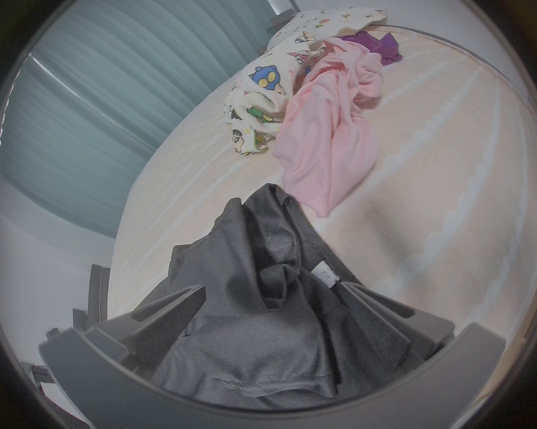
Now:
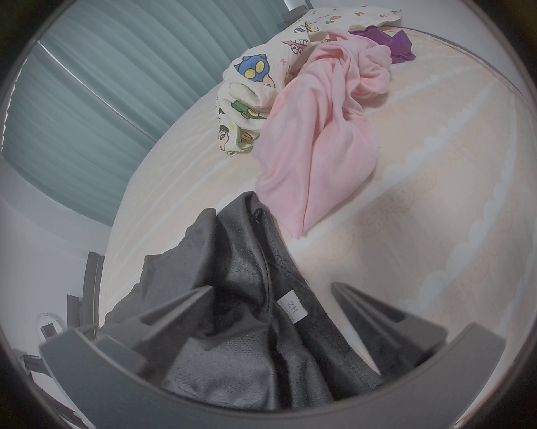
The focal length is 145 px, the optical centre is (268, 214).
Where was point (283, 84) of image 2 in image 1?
[292, 92]
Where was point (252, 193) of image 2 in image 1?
[275, 185]
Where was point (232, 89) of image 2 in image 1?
[250, 97]
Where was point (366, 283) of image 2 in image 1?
[382, 246]
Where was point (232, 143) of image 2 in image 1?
[248, 144]
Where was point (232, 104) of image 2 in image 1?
[248, 110]
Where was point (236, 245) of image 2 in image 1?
[269, 229]
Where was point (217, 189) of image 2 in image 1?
[238, 186]
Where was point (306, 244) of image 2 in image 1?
[329, 221]
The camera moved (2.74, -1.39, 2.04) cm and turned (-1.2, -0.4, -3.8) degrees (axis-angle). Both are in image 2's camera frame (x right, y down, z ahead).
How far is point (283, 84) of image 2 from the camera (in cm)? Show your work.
Same point in image 1: (292, 92)
Lens distortion: too large to triangulate
Estimated depth ≈ 13.2 cm
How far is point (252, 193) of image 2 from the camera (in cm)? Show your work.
Same point in image 1: (275, 185)
Lens distortion: small
Corrected for the turn = (275, 185) rotated by (1.2, 0.4, 3.8) degrees = (278, 182)
Shift in x = 278 - 252 = 26 px
Pixels from centre = 278 - 268 = 10 px
Depth = (focal length * move right - pixels from centre * move ahead) / shift = (145 * 2.74 - 10 * 2.04) / 26 = (397.3 - 20.4) / 26 = 376.9 / 26 = 14.5 cm
